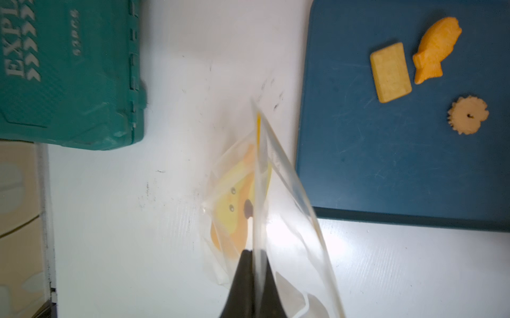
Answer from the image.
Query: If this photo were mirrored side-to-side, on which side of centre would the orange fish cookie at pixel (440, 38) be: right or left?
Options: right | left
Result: left
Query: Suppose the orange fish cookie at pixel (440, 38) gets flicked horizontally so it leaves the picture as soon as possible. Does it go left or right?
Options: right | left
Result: right
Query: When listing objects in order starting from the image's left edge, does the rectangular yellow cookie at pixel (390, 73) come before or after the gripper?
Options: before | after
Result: after
